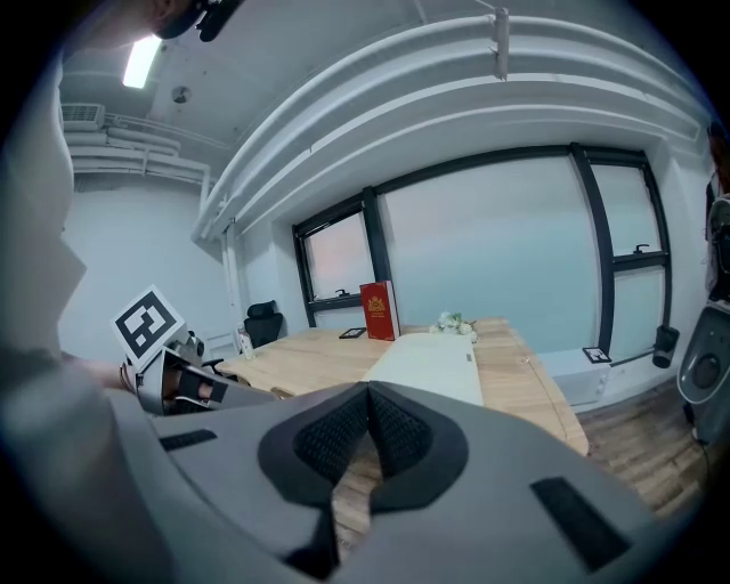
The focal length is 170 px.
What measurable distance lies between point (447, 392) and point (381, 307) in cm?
52.5

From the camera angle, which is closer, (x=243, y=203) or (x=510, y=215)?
(x=510, y=215)

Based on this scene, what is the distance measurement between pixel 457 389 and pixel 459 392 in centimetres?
1.1

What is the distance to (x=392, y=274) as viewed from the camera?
1365mm

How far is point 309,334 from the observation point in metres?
1.156

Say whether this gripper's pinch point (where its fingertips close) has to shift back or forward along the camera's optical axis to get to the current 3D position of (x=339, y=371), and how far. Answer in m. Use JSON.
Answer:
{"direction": "forward", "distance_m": 0.441}

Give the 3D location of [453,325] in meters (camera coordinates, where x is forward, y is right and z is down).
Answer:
(0.587, 0.312, 0.110)

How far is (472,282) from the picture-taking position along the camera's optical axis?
1.084 m

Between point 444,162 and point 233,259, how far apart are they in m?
2.234

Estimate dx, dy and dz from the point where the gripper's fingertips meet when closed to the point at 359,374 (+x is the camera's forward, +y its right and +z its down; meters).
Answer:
(0.396, -0.018, 0.190)

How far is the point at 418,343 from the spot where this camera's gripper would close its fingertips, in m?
0.434

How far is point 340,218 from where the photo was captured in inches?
57.57

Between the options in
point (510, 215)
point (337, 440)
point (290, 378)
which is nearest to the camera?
point (337, 440)

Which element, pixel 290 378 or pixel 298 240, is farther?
pixel 298 240

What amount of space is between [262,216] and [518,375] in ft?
7.101

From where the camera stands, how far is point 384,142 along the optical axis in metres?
0.908

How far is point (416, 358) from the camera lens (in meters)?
0.408

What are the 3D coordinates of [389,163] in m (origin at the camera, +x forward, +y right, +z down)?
(1.008, 0.148, -0.905)

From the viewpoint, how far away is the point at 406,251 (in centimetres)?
128.4

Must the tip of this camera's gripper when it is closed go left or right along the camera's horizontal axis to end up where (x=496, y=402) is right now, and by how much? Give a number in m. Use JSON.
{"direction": "right", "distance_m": 0.259}

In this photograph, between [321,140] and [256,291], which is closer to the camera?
[321,140]

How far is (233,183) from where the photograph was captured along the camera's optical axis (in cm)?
98.7

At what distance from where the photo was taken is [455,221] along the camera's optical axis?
108.2cm

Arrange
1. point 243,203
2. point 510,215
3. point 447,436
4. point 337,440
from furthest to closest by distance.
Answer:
point 243,203 → point 510,215 → point 337,440 → point 447,436

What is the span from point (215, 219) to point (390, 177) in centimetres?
181.9

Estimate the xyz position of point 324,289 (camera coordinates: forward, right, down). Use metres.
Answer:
(1.714, -0.439, -0.065)

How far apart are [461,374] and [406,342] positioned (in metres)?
0.236
